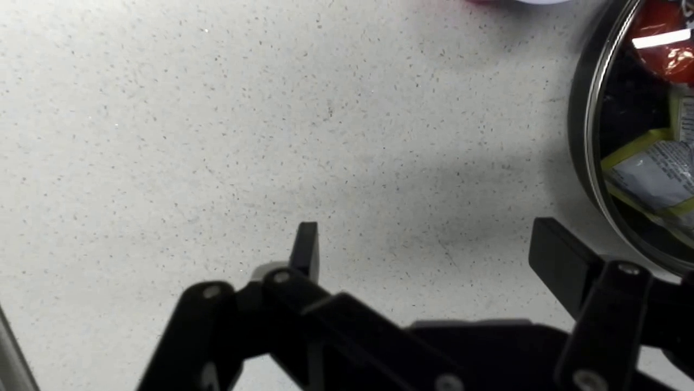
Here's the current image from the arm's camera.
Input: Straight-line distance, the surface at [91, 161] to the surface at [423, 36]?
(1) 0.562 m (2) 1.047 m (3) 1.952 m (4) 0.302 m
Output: 4
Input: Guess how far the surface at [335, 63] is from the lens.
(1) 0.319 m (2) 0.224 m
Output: 1
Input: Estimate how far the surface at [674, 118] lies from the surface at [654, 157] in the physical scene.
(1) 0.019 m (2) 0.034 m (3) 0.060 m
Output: 2
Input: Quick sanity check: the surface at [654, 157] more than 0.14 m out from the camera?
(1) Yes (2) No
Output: 1
